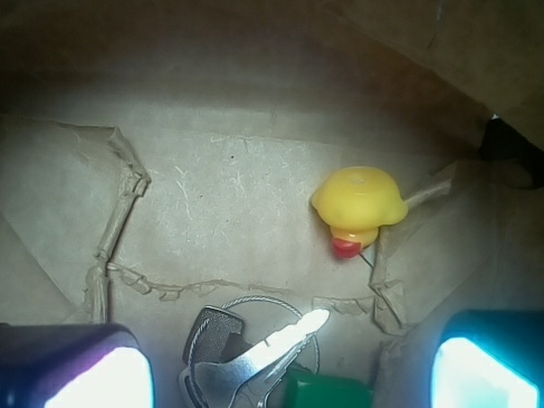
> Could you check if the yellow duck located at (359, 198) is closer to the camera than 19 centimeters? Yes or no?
yes
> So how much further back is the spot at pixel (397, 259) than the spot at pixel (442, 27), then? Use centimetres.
5.4 centimeters
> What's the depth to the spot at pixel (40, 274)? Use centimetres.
13.7 centimeters
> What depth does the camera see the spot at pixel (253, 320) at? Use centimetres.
14.0 centimeters
